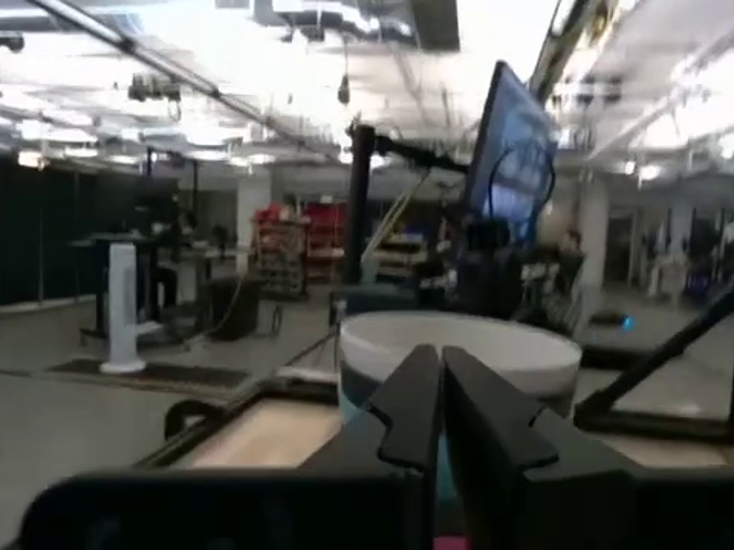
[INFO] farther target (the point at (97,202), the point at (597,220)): point at (97,202)
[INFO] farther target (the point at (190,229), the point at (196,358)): point at (190,229)
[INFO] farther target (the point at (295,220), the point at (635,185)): point at (295,220)
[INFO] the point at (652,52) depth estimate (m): 3.55
